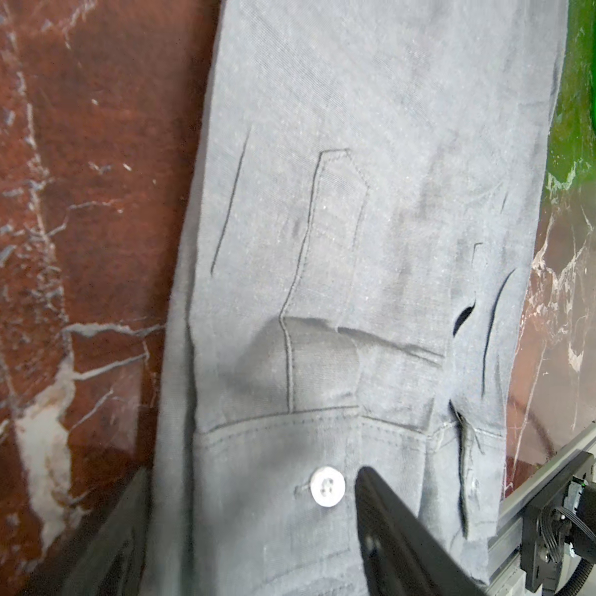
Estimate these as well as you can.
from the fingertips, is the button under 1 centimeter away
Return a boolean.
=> false
